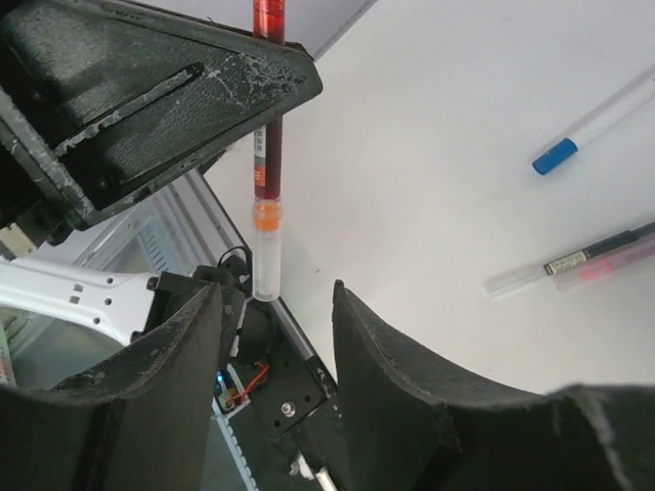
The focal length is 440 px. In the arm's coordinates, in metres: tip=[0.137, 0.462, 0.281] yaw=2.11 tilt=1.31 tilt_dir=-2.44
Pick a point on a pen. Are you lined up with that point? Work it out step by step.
Pen: at (625, 102)
Spot straight below the gripper: (448, 366)
Error right in the image: about 0.170 m
Error up in the image: about 0.202 m
Image right, in the arm's axes = (cos(yaw), sin(yaw)) = (cos(2.11), sin(2.11)) = (-0.513, 0.858)
Image up, in the arm's axes = (-sin(yaw), cos(yaw)) = (-0.858, -0.513)
Move = error right * image right + error up * image up = 0.170 * (-0.513, 0.858) + 0.202 * (-0.858, -0.513) = (-0.261, 0.042) m
Target = tip + move = (0.137, 0.462) + (-0.261, 0.042) = (-0.124, 0.504) m
Distance to move = sqrt((-0.261)^2 + 0.042^2) = 0.264 m
Lined up (within 0.02 m)? 0.264 >= 0.02, so no
